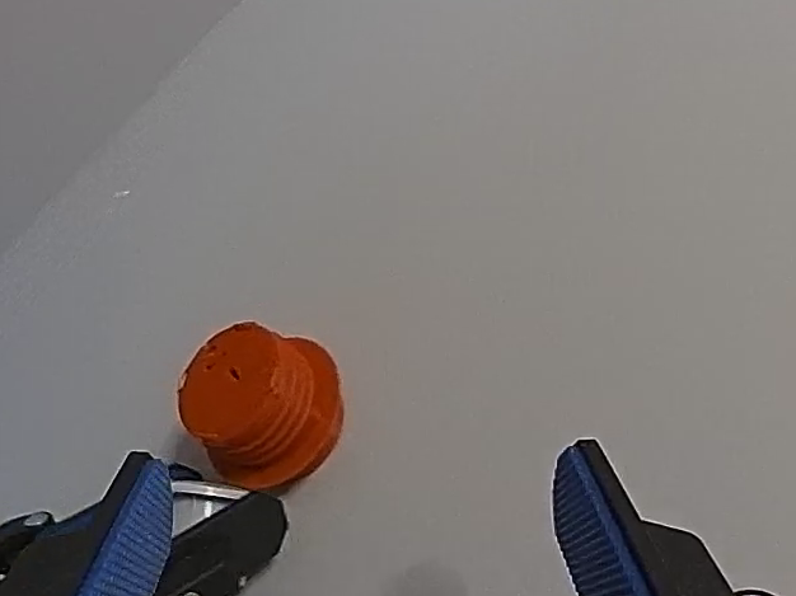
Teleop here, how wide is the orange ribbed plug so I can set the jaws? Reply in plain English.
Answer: About 41 millimetres.
